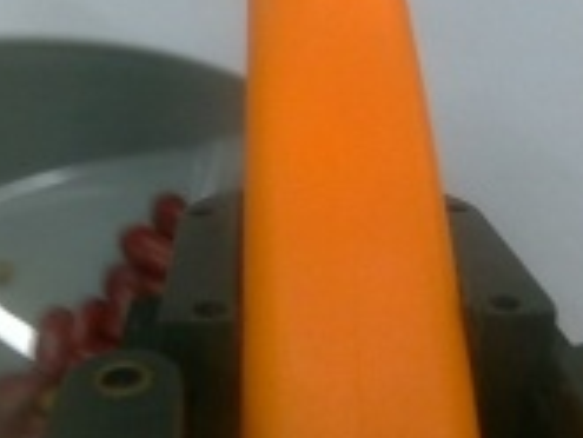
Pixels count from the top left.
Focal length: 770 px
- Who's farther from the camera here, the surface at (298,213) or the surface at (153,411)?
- the surface at (298,213)
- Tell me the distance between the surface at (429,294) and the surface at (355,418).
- 1.6cm
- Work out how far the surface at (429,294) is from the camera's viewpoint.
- 8.0cm
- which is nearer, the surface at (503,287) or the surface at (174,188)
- the surface at (503,287)
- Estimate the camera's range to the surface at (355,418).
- 7.3cm
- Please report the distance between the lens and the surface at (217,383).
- 7.7cm
